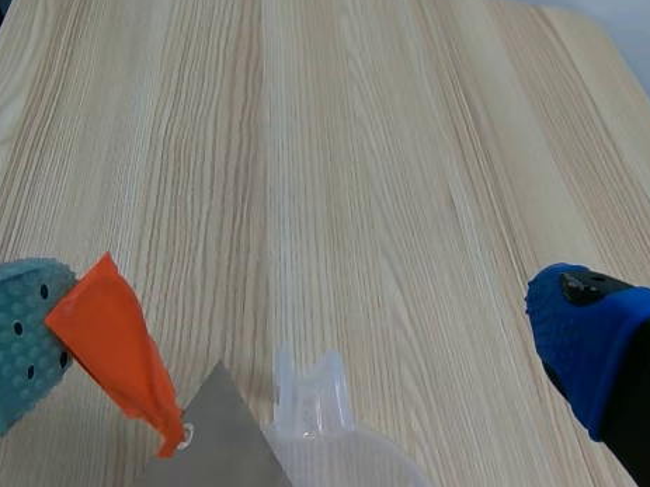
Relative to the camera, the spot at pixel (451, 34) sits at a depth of 21.9 inches.
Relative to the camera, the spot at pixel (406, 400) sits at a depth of 12.1 inches.
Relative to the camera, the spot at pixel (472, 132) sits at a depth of 18.4 inches.
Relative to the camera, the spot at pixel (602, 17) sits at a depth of 24.6 inches.
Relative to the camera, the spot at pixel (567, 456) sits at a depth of 11.9 inches.
